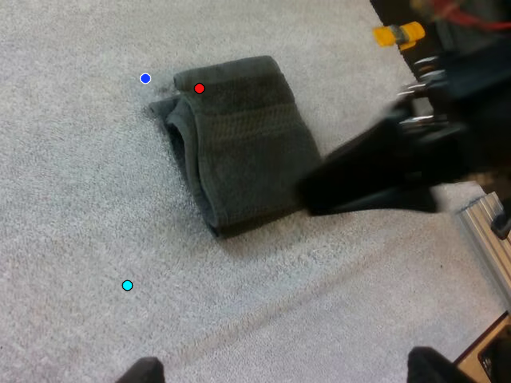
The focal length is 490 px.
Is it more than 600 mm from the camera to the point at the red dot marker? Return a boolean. False
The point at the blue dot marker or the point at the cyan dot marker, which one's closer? The point at the cyan dot marker
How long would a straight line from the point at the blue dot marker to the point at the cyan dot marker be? About 157 mm
